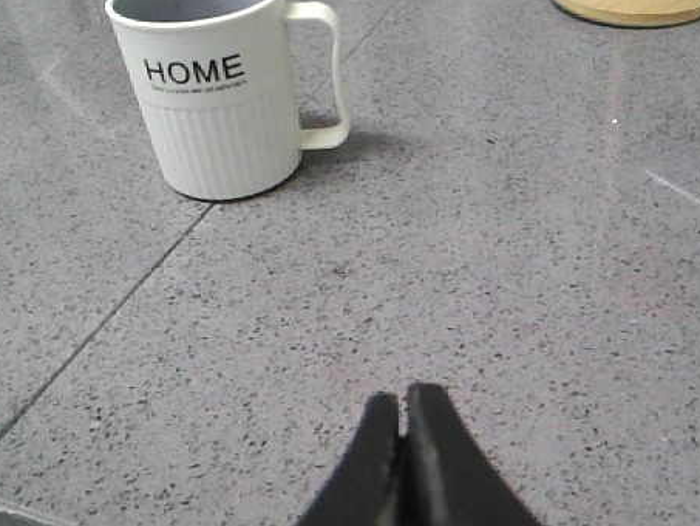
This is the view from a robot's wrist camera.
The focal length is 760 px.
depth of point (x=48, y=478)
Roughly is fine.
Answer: That's 275 mm.
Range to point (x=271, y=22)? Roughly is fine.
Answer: Approximately 347 mm.
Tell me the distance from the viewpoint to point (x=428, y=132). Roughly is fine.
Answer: Approximately 435 mm.
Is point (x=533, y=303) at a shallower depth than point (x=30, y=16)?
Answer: yes
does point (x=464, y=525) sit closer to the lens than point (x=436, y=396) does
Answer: yes
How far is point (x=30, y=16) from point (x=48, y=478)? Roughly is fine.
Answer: Somewhere around 466 mm.
